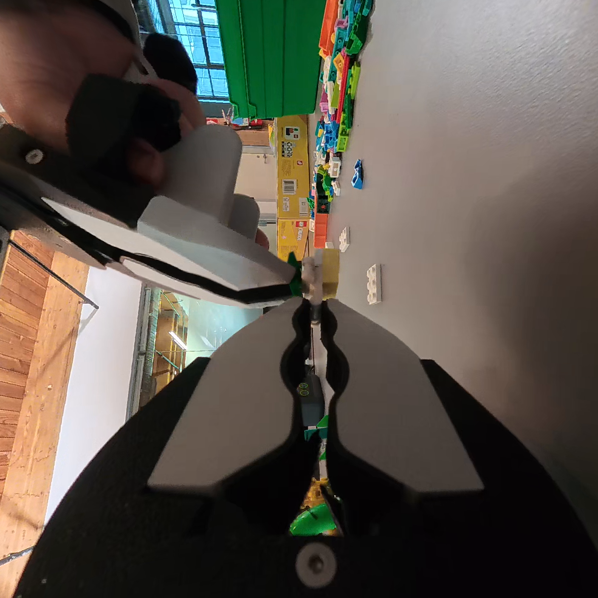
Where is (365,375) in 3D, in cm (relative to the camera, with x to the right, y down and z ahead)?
(1.7, 2.0, 8.8)

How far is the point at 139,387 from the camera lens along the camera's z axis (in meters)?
3.949

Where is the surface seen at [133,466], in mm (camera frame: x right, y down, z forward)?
(-32, 33, 65)

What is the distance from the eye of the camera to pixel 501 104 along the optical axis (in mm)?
102

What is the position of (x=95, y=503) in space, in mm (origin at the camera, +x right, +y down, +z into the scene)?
(-36, 36, 59)

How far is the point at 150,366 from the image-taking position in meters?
4.121

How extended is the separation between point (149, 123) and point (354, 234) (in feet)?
0.612

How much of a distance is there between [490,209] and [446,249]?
29mm

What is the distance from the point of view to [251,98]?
0.532 m

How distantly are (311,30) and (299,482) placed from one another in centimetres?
51.8

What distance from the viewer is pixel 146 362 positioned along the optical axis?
4.117 meters

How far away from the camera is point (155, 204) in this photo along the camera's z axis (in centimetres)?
12.2

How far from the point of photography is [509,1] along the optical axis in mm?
100

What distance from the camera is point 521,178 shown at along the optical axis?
0.092 m

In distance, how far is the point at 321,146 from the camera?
39.3 centimetres
